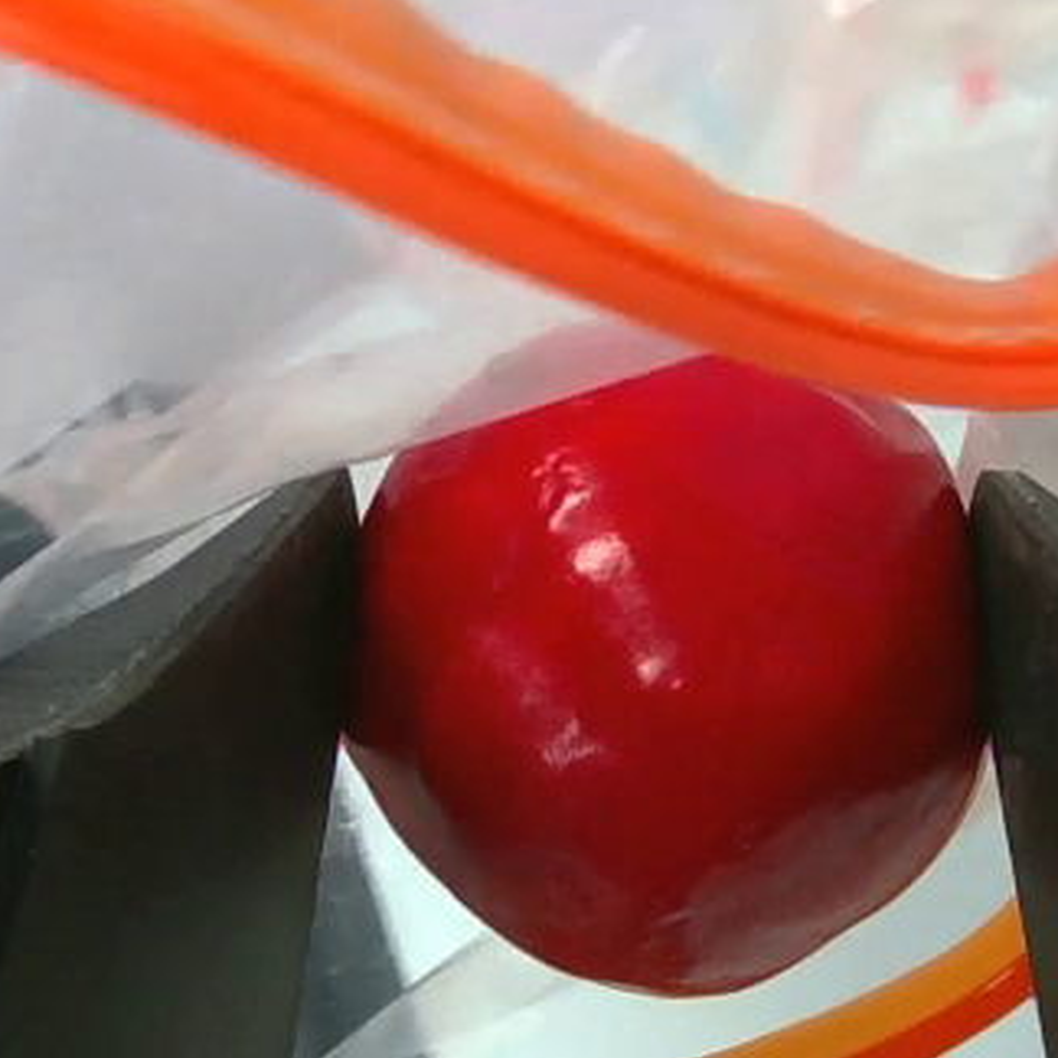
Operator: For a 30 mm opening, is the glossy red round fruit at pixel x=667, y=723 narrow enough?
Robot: no
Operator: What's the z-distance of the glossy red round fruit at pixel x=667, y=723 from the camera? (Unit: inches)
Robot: approximately 4.3 in
